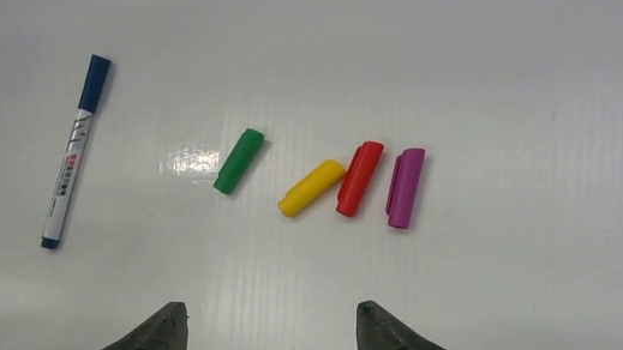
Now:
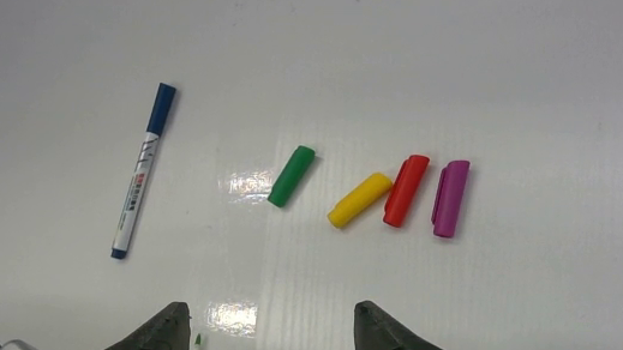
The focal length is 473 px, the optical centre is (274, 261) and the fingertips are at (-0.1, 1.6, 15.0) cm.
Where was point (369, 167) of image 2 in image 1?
[321, 153]
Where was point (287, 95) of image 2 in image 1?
[234, 72]
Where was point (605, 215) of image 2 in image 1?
[557, 207]
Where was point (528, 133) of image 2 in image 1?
[483, 121]
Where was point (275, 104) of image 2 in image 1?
[221, 82]
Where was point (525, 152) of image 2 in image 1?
[479, 141]
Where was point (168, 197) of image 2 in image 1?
[104, 181]
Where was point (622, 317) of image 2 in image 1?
[572, 307]
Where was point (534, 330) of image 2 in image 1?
[488, 321]
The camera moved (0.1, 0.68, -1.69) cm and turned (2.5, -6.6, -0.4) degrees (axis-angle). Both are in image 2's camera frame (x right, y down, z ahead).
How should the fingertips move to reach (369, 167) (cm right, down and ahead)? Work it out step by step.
Same point in image 1: (321, 153)
Lens distortion: small
Without the rotation = (321, 153) rotated by (-2.5, 6.6, 0.4) degrees = (377, 173)
Shift in x = 377 - 369 = 8 px, too small to triangulate
Depth by eye ~ 28.5 cm
Right of the camera = (x - centre x) * depth / focal length = (369 - 274) * 28.5 / 473 = 5.7 cm
Down from the camera = (y - centre y) * depth / focal length = (167 - 261) * 28.5 / 473 = -5.7 cm
Offset = (right, down, depth) - fingertips = (5.7, -5.7, 28.5) - (-0.1, 1.6, 15.0) = (5.8, -7.3, 13.5) cm
Would closing now pinch that exact spot? no
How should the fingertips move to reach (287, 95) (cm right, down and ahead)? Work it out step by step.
Same point in image 1: (234, 72)
Lens distortion: small
Without the rotation = (234, 72) rotated by (-2.5, 6.6, 0.4) degrees = (290, 96)
Shift in x = 290 - 287 = 3 px, too small to triangulate
Depth by eye ~ 32.0 cm
Right of the camera = (x - centre x) * depth / focal length = (287 - 274) * 32.0 / 473 = 0.9 cm
Down from the camera = (y - centre y) * depth / focal length = (95 - 261) * 32.0 / 473 = -11.2 cm
Offset = (right, down, depth) - fingertips = (0.9, -11.2, 32.0) - (-0.1, 1.6, 15.0) = (1.0, -12.8, 17.0) cm
Would closing now pinch that exact spot? no
